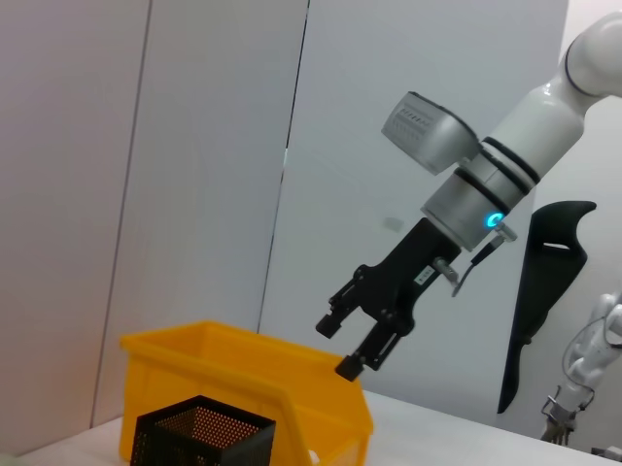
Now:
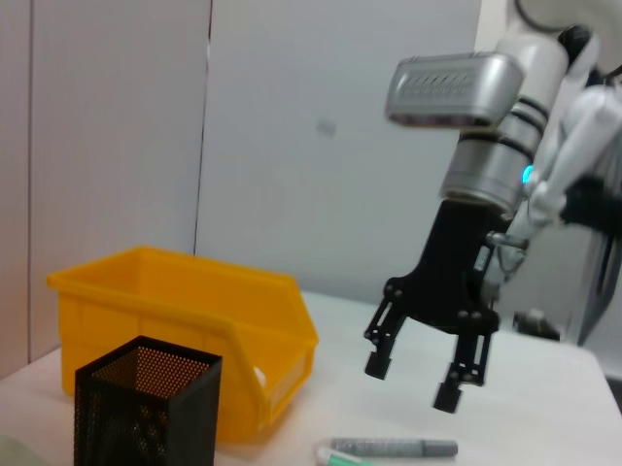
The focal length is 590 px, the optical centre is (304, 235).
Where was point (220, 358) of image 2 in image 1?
[273, 423]
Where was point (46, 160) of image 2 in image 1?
[133, 234]
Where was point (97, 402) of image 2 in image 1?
[154, 450]
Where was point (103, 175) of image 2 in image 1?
[181, 254]
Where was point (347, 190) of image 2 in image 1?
hidden
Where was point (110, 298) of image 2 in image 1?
[175, 361]
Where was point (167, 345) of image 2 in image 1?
[225, 406]
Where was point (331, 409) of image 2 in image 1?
out of view
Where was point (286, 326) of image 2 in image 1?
[341, 411]
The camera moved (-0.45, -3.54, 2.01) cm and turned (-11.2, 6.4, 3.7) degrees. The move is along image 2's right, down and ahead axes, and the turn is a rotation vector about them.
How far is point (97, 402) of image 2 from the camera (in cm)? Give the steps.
Match in image 1: (154, 450)
Lens distortion: small
With the camera's turn undone = (154, 450) rotated by (11.2, -6.4, -3.7) degrees = (102, 342)
Parallax in y = 342 - 402 = -60 px
Pixels from centre = 342 - 235 = 107 px
Depth = (focal length * move down - pixels from centre * move ahead) / parallax = (590 * (-3.54) - 107 * 2.01) / (-60) = (-2088.6 - 215.07) / (-60) = -2303.67 / (-60) = 38.4 cm
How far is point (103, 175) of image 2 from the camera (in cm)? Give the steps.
Match in image 1: (181, 254)
Lens distortion: small
With the camera's turn undone = (181, 254) rotated by (11.2, -6.4, -3.7) degrees = (106, 147)
Parallax in y = 147 - 175 = -28 px
Pixels from centre = 147 - 235 = -88 px
Depth = (focal length * move down - pixels from centre * move ahead) / parallax = (590 * (-3.54) - (-88) * 2.01) / (-28) = (-2088.6 - (-176.88)) / (-28) = -1911.72 / (-28) = 68.3 cm
